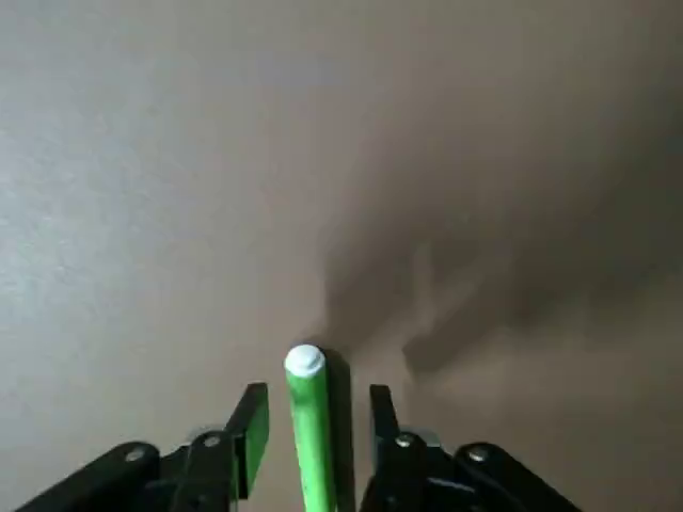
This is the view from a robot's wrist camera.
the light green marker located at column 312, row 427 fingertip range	19 mm
